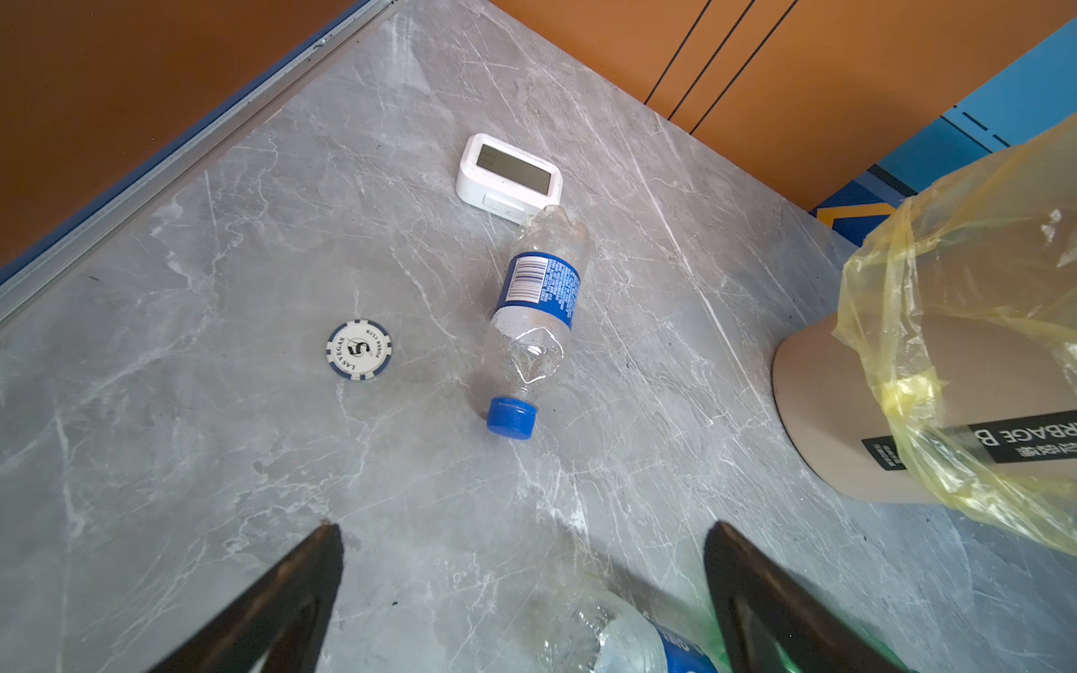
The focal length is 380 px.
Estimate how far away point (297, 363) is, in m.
0.239
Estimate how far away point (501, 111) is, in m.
0.393
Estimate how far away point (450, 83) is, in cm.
38.5
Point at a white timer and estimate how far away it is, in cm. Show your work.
Pixel: (506, 180)
Opposite edges: (460, 162), (559, 202)
Span in the image = sqrt((559 - 460)^2 + (202 - 162)^2) = 107 px
Real span ≈ 8.7 cm
Distance from the camera = focal length * real span / span in the image = 380 * 8.7 / 107 = 30.9 cm
